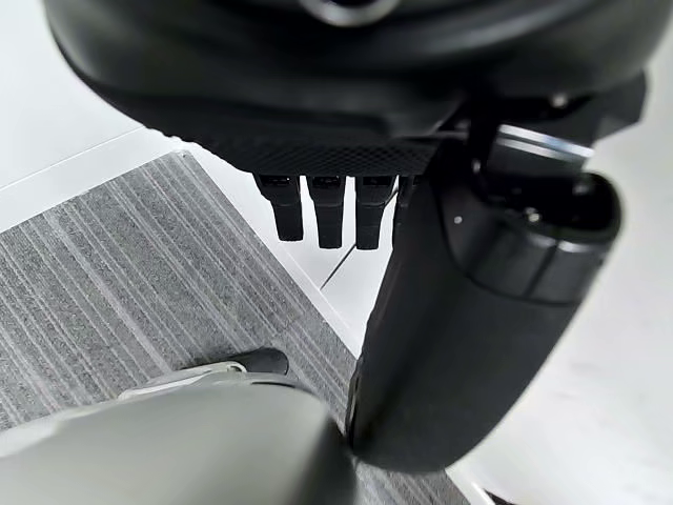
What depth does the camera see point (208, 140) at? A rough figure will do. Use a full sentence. The distance from the camera to point (208, 140) is 6 cm.
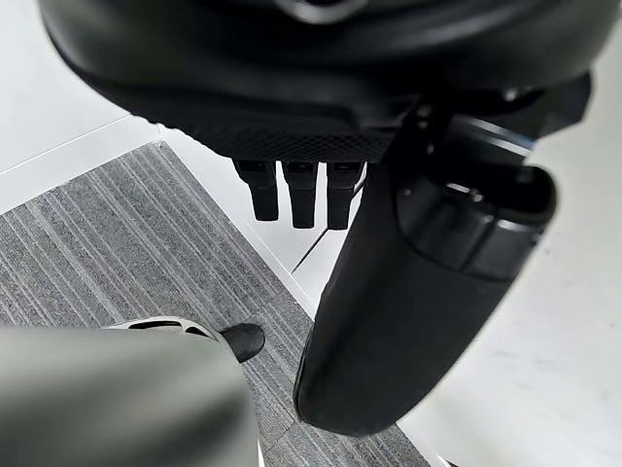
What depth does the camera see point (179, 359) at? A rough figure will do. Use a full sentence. The distance from the camera to point (179, 359) is 15 cm.
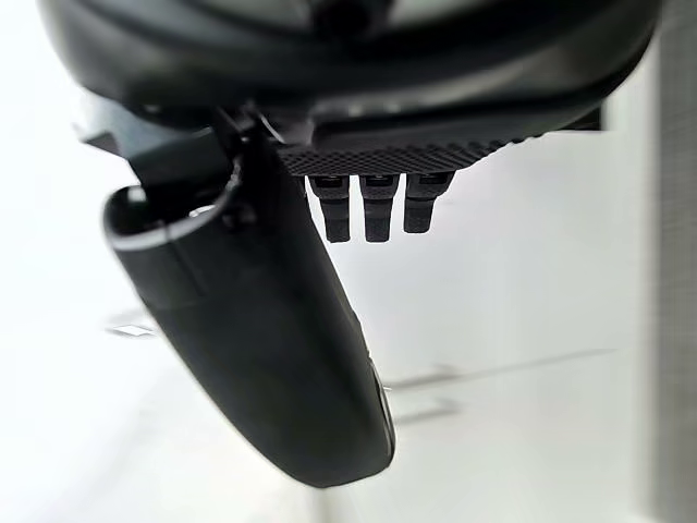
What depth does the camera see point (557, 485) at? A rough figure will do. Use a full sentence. The distance from the camera to point (557, 485) is 57 cm.
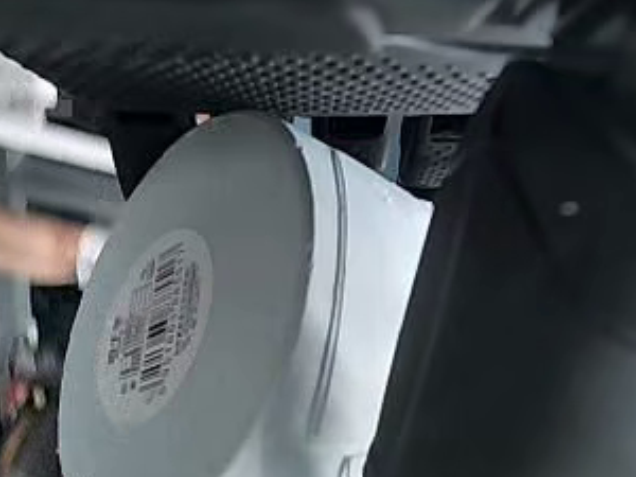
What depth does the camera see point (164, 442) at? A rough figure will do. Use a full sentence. The distance from the camera to point (164, 442) is 8 cm.
